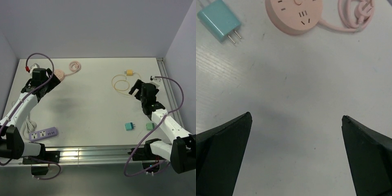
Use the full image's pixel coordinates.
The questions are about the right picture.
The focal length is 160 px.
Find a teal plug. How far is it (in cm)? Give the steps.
Position in the image: (220, 19)
Endpoints: (211, 32), (233, 13)
Apparent size = sqrt((233 - 211)^2 + (32 - 13)^2) = 29 px
Real size: about 4.4 cm
Distance = focal length * real size / apparent size = 160 * 4.4 / 29 = 24.3 cm
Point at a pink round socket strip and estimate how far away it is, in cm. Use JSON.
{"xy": [295, 14], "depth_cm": 27.6}
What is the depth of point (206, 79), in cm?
25.0
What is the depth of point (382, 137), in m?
0.094
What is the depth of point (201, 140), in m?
0.083
